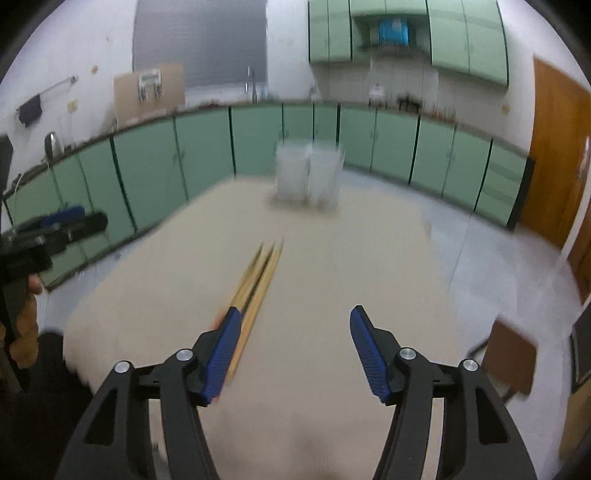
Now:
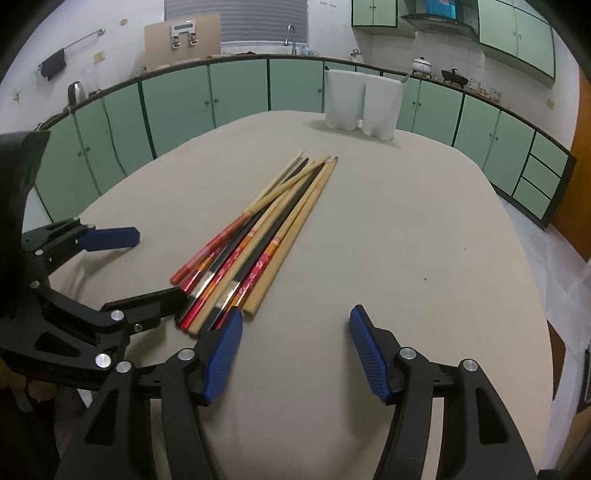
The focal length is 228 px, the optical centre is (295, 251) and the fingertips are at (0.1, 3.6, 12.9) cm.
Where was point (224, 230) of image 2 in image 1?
[203, 322]
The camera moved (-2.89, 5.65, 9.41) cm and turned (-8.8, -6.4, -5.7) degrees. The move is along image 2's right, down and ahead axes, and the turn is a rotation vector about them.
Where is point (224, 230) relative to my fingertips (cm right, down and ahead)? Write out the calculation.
Match in image 1: (203, 322)
Lens distortion: too large to triangulate
Estimated depth ≈ 17.2 cm
Right of the camera ≈ -5.6 cm
Down from the camera ≈ -1.6 cm
Offset = (right, down, depth) - fingertips = (-5.6, -1.6, 17.2) - (0.1, 3.6, 12.9) = (-5.7, -5.2, 4.3) cm
Between the fingers? no
